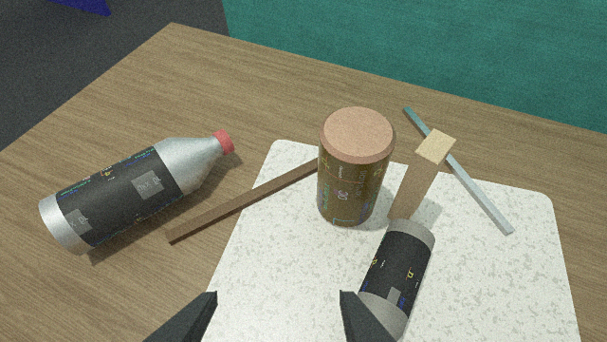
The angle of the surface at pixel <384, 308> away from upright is 89°.
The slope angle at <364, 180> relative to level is 90°.
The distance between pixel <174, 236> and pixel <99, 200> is 7.9cm.
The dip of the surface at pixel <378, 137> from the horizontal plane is 0°.
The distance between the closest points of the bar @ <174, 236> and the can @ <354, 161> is 2.2cm.
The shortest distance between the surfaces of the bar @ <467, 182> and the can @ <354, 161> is 10.9cm.
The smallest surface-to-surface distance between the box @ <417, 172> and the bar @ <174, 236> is 8.3cm.
